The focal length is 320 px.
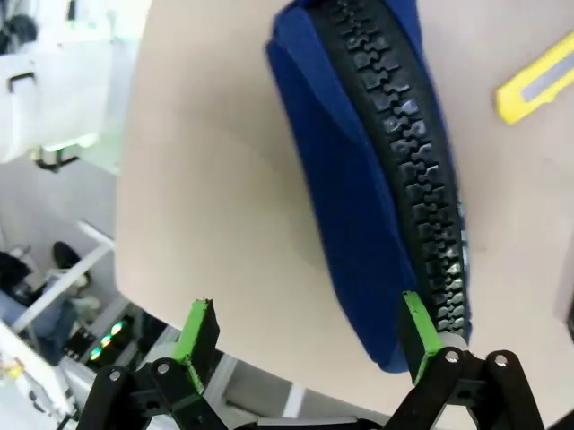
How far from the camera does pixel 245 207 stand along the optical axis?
0.769 feet

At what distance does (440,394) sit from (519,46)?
0.190m

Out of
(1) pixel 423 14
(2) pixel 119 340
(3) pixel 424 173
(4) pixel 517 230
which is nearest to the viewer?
(3) pixel 424 173

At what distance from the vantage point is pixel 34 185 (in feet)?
5.242

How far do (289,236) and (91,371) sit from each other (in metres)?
1.132

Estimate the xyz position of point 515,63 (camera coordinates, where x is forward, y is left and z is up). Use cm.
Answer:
(14.3, -13.5, 9.4)

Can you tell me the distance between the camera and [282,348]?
11.64 inches

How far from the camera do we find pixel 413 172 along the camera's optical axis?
11.5 cm

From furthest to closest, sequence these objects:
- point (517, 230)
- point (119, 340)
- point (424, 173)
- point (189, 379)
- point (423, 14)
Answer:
point (119, 340), point (517, 230), point (423, 14), point (424, 173), point (189, 379)

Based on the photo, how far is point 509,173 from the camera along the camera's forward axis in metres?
0.173

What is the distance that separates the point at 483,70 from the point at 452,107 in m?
0.032

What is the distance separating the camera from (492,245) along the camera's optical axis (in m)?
0.198

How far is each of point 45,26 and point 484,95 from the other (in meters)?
0.495

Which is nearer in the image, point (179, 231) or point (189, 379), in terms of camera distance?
point (189, 379)

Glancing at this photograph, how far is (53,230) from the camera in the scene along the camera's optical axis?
1.709m

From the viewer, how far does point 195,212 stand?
0.248 meters

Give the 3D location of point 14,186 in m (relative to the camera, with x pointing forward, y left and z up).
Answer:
(1.670, 1.862, 0.242)

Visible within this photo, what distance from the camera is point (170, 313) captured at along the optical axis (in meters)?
0.317

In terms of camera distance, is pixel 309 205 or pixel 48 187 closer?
pixel 309 205

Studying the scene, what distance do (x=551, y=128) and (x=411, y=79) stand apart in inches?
5.27

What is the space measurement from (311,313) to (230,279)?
74mm

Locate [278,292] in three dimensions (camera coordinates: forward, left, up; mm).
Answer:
(263, 7, -58)
